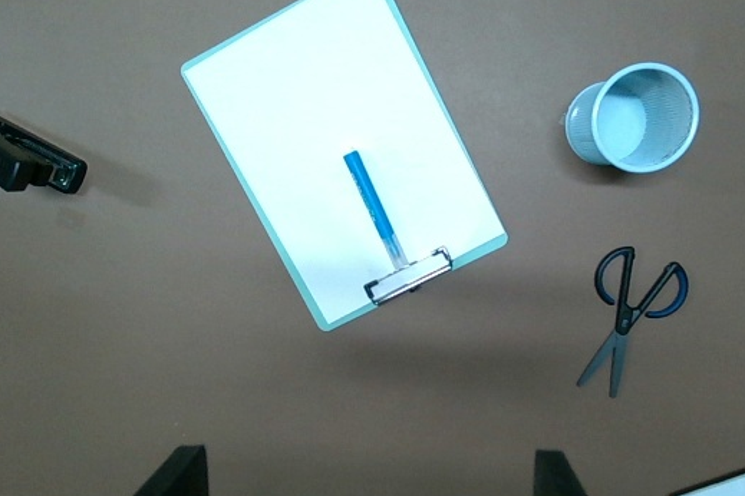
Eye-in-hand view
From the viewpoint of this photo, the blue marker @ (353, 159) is 55.3cm away.
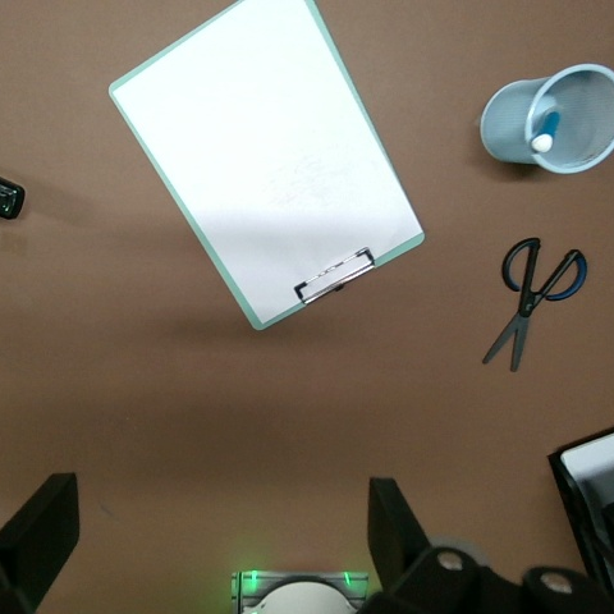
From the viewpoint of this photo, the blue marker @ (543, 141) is 41.7cm away.
